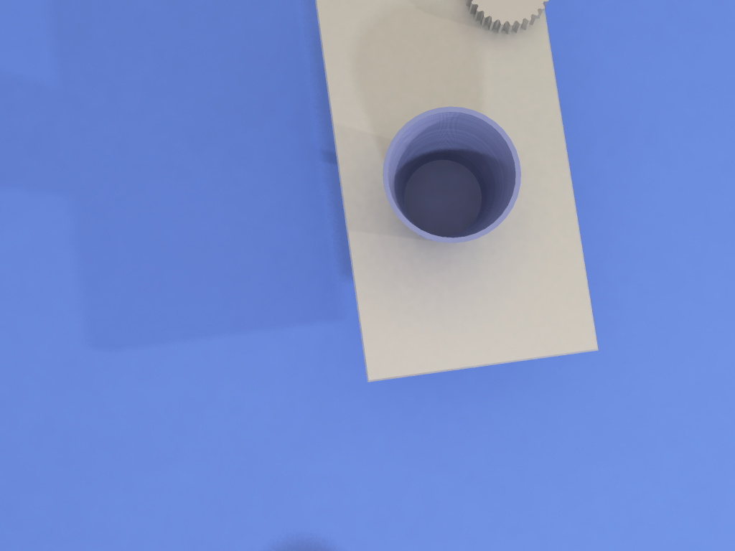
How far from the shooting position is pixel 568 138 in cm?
87.4

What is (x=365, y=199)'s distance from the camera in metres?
0.78

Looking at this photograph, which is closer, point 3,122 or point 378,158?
point 378,158

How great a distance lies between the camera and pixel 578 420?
85.3cm

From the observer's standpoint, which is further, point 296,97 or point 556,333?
point 296,97

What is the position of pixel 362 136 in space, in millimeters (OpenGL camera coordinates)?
(-3, 88, -784)

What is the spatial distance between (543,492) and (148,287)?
306mm

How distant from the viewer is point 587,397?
85.5 cm

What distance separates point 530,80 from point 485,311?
0.490ft

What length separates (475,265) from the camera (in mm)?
775

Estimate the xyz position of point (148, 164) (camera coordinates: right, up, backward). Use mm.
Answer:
(-153, 78, -871)

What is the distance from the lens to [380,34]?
0.79 m

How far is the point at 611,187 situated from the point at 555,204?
10.7cm

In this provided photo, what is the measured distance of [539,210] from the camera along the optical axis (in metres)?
0.78

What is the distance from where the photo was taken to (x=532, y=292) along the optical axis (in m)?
0.77

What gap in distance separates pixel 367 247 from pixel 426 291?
0.05 metres

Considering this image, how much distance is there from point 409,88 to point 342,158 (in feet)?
0.20

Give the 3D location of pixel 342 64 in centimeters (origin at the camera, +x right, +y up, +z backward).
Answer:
(-1.6, 13.4, -78.9)

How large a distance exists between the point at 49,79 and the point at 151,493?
298mm

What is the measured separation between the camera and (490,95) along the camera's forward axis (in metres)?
0.79

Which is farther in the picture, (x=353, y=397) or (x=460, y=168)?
(x=353, y=397)
